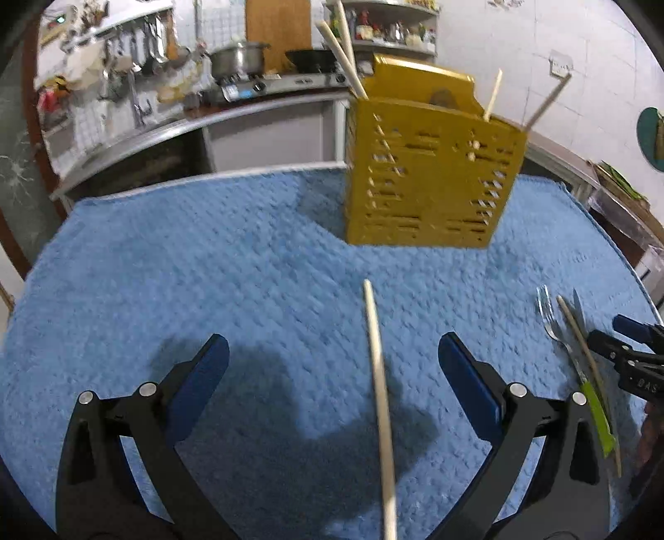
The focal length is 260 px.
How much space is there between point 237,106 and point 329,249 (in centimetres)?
86.9

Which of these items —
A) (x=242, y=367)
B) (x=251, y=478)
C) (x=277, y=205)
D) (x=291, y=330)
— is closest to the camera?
(x=251, y=478)

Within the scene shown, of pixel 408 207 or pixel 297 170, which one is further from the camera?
pixel 297 170

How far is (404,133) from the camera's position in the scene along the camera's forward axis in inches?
6.28

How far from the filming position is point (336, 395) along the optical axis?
0.137m

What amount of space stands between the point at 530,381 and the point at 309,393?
0.531 ft

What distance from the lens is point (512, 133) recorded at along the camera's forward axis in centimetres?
14.8

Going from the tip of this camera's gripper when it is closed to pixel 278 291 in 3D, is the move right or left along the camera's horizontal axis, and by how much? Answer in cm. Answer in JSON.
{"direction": "left", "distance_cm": 4.0}

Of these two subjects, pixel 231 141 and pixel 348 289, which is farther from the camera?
pixel 231 141

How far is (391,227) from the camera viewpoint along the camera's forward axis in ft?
0.715

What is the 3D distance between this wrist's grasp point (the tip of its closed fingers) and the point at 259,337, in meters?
0.060

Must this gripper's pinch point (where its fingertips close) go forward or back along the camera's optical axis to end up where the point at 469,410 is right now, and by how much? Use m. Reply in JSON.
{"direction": "back", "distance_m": 0.056}

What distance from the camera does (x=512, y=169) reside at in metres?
0.172

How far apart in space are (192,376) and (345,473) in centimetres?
9.6

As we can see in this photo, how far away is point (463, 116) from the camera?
0.145m

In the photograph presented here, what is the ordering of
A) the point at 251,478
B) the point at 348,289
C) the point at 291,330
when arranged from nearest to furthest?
1. the point at 251,478
2. the point at 291,330
3. the point at 348,289

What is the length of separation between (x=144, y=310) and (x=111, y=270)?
3.53 inches

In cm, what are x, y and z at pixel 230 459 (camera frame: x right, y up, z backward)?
(-5.6, -10.8, -10.4)

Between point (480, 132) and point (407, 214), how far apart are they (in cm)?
9.5

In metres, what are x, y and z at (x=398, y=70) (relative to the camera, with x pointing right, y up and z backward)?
(0.061, 0.177, -0.179)

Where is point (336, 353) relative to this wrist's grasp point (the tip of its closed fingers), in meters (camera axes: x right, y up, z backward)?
(0.004, -0.021, -0.027)

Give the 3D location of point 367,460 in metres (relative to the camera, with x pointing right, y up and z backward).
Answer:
(0.020, -0.106, -0.109)

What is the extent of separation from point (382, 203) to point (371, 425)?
0.163 metres

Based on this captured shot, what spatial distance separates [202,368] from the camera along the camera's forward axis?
0.273 feet

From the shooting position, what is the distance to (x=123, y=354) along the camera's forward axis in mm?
140

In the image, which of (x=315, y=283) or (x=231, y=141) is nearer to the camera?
(x=315, y=283)

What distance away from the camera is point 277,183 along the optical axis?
31.0 cm
